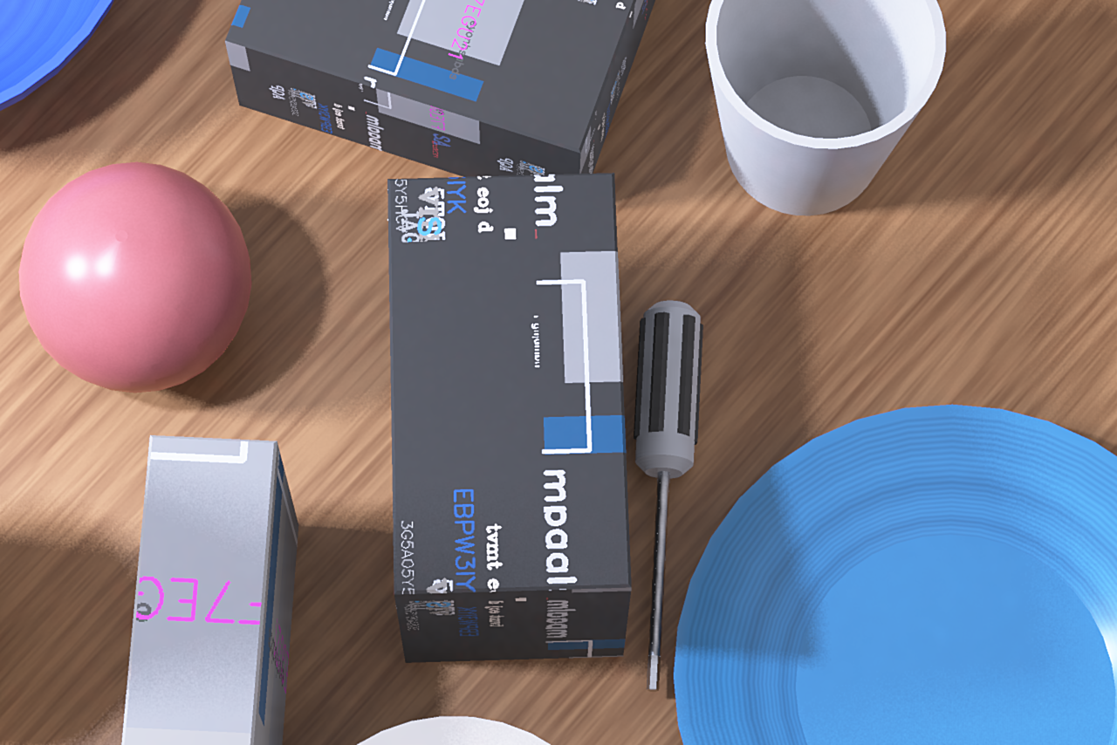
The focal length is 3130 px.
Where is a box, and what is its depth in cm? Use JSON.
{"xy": [507, 418], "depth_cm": 84.7}
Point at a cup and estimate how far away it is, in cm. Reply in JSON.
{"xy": [818, 92], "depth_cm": 96.1}
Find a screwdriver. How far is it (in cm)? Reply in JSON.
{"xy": [666, 428], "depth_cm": 91.2}
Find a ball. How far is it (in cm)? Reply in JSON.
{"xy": [134, 276], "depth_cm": 87.6}
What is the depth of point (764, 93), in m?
0.961
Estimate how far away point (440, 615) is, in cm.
85.5
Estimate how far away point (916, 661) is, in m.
0.904
